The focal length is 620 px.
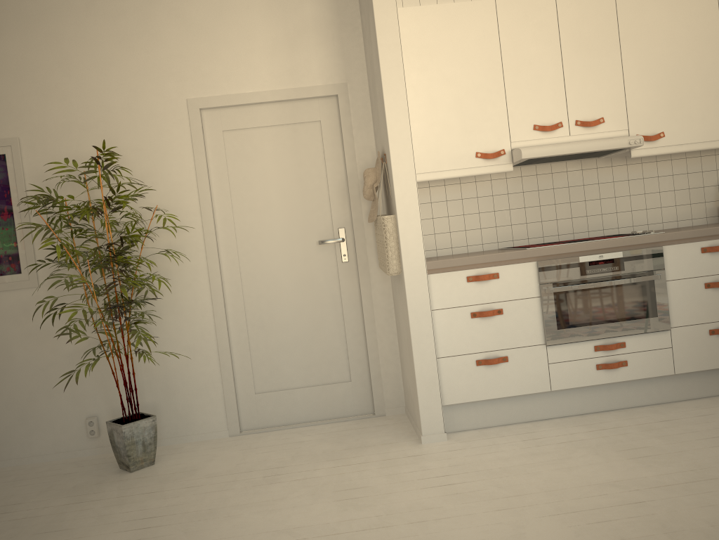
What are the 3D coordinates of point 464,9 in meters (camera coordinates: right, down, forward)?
(0.58, -1.42, 3.45)

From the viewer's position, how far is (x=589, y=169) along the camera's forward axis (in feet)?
12.7

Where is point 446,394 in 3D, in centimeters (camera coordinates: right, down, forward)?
(46, 68, 327)

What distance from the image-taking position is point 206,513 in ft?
8.71

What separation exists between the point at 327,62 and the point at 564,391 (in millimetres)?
2334

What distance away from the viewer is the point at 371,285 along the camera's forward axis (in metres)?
3.79

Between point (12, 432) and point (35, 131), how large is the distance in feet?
5.80

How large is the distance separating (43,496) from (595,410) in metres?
2.90

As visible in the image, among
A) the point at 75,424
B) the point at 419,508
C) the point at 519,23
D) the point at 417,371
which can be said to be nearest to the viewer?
the point at 419,508

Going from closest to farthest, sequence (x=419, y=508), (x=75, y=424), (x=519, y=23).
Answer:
(x=419, y=508), (x=519, y=23), (x=75, y=424)

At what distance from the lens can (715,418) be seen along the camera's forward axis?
10.2 feet

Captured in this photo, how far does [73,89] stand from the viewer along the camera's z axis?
12.0 feet

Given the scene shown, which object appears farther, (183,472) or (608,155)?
(608,155)

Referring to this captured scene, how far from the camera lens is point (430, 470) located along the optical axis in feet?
9.32

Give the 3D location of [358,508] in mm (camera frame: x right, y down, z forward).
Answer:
(-4, 985, 2532)

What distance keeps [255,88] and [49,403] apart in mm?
2231

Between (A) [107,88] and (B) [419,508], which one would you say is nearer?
(B) [419,508]

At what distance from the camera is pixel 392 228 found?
322cm

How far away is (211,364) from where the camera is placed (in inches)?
147

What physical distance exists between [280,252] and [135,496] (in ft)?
5.11

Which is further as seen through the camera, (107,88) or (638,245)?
(107,88)

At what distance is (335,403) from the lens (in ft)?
12.6

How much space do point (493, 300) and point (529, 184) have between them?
0.95 m
